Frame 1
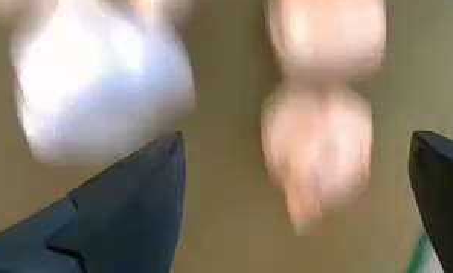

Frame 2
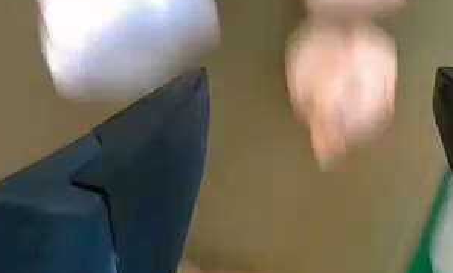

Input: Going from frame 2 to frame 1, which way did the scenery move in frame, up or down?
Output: down
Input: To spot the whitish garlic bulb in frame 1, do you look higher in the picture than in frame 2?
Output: no
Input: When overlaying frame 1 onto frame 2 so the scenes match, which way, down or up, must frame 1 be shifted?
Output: up
